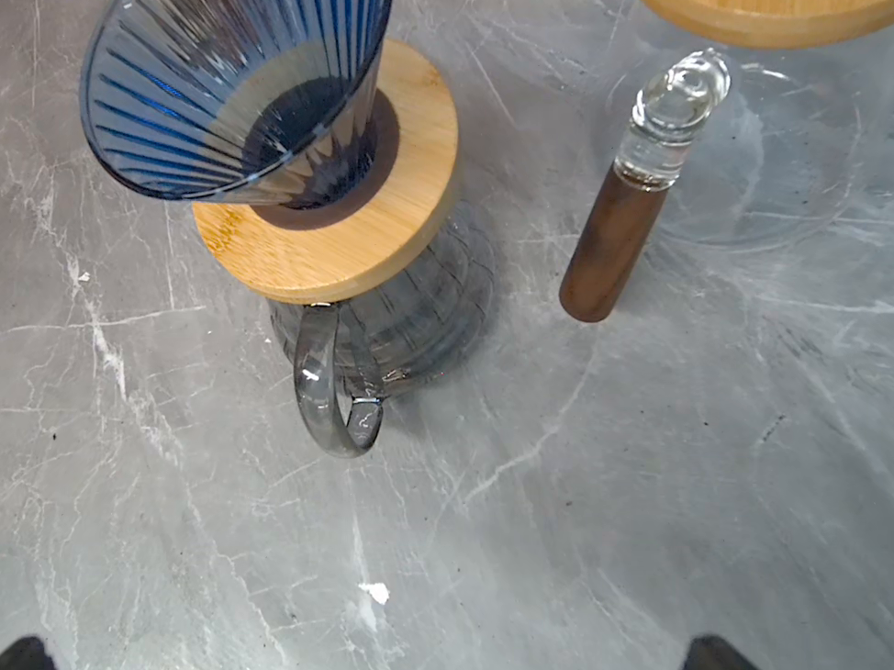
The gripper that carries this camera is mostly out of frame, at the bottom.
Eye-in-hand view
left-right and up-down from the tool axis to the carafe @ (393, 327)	right by 0.4 inches, then down by 1.1 inches
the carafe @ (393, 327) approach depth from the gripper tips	6.1 inches
